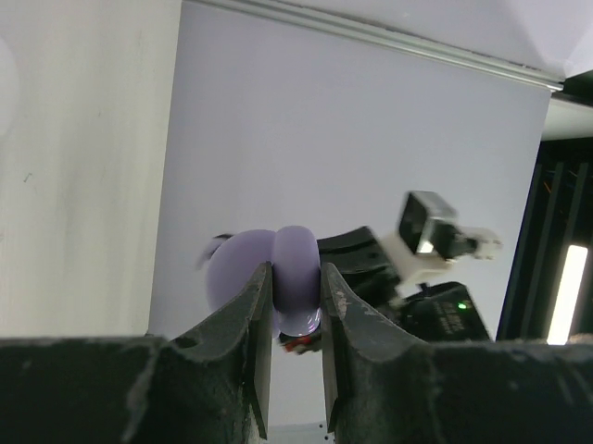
The z-distance from the camera to the purple charging case at column 239, row 273 is 15.3 cm.
As the crow flies, the purple charging case at column 239, row 273 to the spot at column 82, row 367 is 12.1 cm.
A straight line from the spot at column 556, row 90 to the spot at column 242, row 230 would be 88.1 cm long.
Looking at the spot at column 283, row 16 and the spot at column 73, row 130, what sits nearer the lens is the spot at column 73, row 130.
Taking depth into account, the spot at column 115, row 186 and the spot at column 6, row 285 are 20.4 cm apart.
Between the spot at column 82, row 367 and the spot at column 115, row 186, the more distant from the lens is the spot at column 115, row 186.
Going straight from the spot at column 73, row 130 to the spot at column 283, row 16 covers 61.7 cm.
